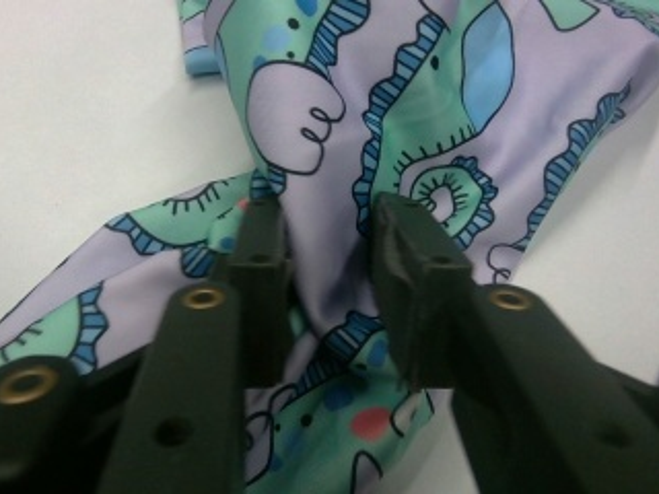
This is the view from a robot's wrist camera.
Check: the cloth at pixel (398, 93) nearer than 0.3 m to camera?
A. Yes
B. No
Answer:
A. Yes
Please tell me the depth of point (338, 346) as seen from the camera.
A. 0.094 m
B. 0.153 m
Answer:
A. 0.094 m
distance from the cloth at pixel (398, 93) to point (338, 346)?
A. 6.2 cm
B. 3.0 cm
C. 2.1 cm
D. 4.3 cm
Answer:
A. 6.2 cm
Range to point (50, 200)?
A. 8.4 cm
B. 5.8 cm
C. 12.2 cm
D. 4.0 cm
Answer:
C. 12.2 cm
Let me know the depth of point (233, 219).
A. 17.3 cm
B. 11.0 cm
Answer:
B. 11.0 cm
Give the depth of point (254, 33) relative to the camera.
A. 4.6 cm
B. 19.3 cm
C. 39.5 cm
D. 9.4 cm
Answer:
D. 9.4 cm
